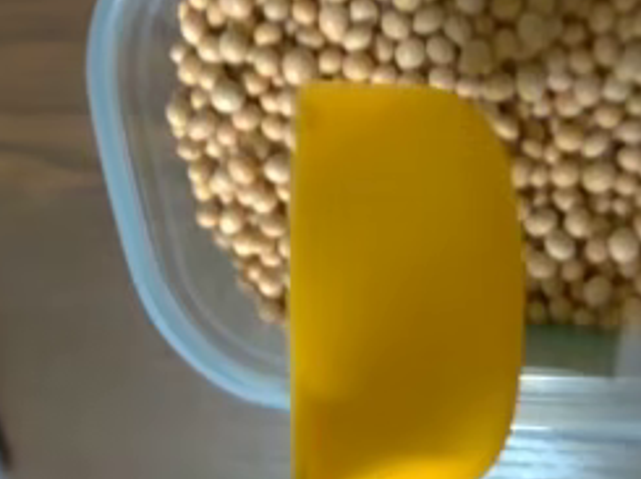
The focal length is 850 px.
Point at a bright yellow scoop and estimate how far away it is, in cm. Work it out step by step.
Pixel: (404, 202)
Endpoints: (291, 319), (521, 319)
Apparent span = 521 - 291 = 230 px
Physical span ≈ 2.9 cm
Depth = focal length × physical span / apparent span = 850 × 2.9 / 230 = 10.7 cm
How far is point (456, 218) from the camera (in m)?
0.106
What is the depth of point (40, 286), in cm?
32.7
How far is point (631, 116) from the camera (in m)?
0.168
